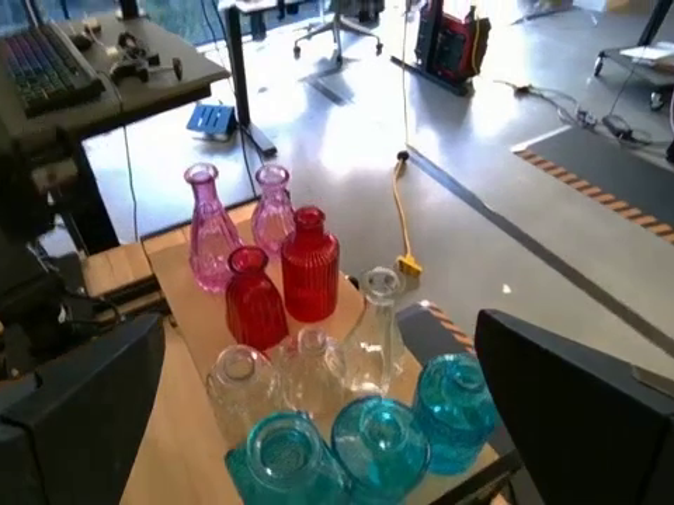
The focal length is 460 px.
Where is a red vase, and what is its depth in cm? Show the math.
Location: (312, 244)
Edges: (282, 264), (337, 264)
Apparent size = 337 − 282 = 55 px
Real size ≈ 5.4 cm
Depth = focal length × real size / apparent size = 460 × 5.4 / 55 = 45.2 cm
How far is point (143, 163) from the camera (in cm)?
253.1
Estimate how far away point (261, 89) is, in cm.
322.0
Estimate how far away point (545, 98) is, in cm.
286.7
